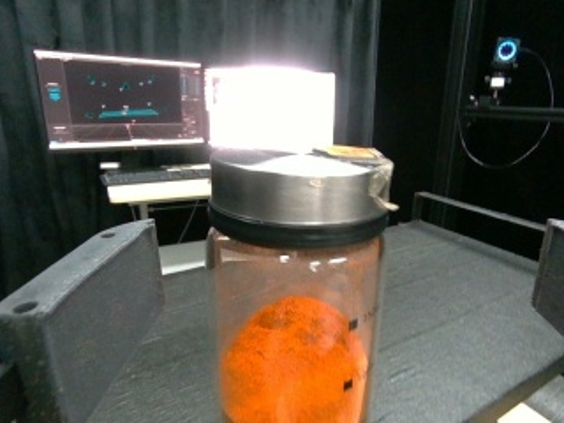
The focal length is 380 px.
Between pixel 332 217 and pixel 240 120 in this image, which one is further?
pixel 240 120

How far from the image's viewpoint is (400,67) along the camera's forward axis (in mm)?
1312

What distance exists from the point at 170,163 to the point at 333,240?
169.1 cm

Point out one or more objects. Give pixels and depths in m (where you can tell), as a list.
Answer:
- monitor (118, 97): 1.473 m
- bright lamp (506, 50): 1.130 m
- jar (295, 300)

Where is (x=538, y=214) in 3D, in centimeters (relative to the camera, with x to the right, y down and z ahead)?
(76.3, 0.8, 108.1)

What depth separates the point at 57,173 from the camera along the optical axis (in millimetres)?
1657

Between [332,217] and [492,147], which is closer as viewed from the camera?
[332,217]

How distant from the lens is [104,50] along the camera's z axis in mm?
1636

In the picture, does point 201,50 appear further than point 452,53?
Yes

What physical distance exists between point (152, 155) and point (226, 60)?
582mm

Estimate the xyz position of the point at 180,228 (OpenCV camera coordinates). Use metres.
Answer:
(-0.448, 0.075, 1.743)

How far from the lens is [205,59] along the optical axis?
5.875ft

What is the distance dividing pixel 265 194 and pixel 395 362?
13.1 centimetres

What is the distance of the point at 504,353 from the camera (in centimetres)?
18.6

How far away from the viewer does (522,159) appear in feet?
3.64

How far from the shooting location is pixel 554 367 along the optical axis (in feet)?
0.59

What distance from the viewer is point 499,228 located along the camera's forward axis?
1.21 m

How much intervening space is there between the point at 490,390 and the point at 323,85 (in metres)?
1.70
